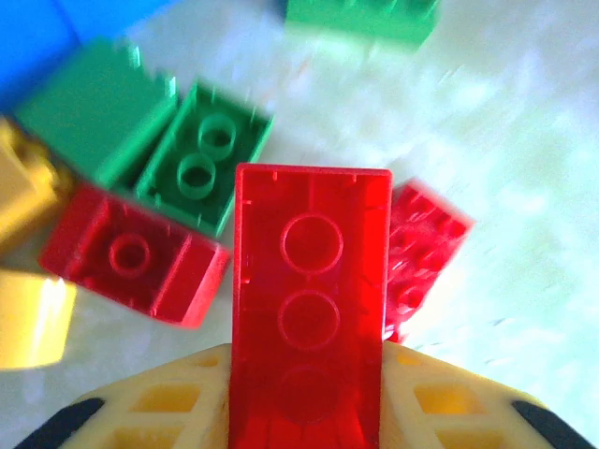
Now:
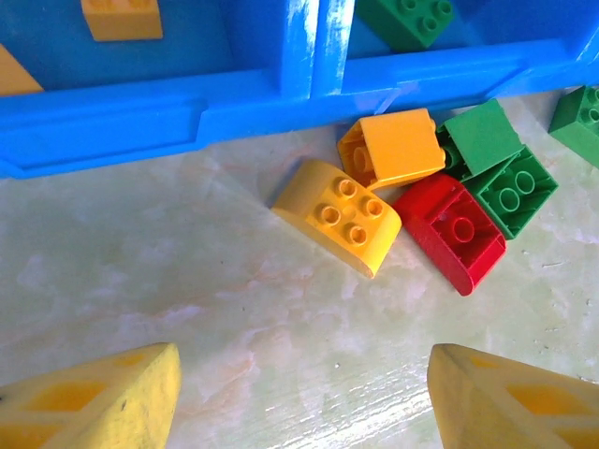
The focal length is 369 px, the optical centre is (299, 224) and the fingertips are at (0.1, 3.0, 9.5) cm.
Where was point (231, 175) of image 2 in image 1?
out of view
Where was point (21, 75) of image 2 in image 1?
out of view
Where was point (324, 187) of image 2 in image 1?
out of view
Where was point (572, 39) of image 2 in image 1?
out of view
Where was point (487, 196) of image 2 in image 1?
[155, 189]
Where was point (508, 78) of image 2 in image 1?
out of view
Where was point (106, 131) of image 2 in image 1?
out of view
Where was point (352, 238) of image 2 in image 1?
out of view
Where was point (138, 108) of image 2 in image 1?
out of view
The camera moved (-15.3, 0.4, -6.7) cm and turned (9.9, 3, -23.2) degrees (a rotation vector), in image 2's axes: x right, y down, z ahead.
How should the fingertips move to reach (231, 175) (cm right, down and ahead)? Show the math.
Match in image 1: out of view, so can't triangulate
Depth by eye ≈ 18.5 cm
Right of the camera = (x − centre x) × depth ÷ focal length = (231 − 299) × 18.5 ÷ 369 = -3.4 cm
Down from the camera = (y − centre y) × depth ÷ focal length = (175 − 224) × 18.5 ÷ 369 = -2.5 cm
From the fingertips = (right, down, depth) − fingertips = (-3.4, -2.5, 18.5) − (0.1, 3.0, 9.5) = (-3.5, -5.5, 9.0) cm
Between the fingers? no
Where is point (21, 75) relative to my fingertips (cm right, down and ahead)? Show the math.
Match in image 1: out of view, so can't triangulate
Depth by eye ≈ 13.5 cm
Right of the camera = (x − centre x) × depth ÷ focal length = (21 − 299) × 13.5 ÷ 369 = -10.2 cm
Down from the camera = (y − centre y) × depth ÷ focal length = (75 − 224) × 13.5 ÷ 369 = -5.5 cm
From the fingertips = (right, down, depth) − fingertips = (-10.2, -5.5, 13.5) − (0.1, 3.0, 9.5) = (-10.3, -8.5, 4.0) cm
Between the fingers? no
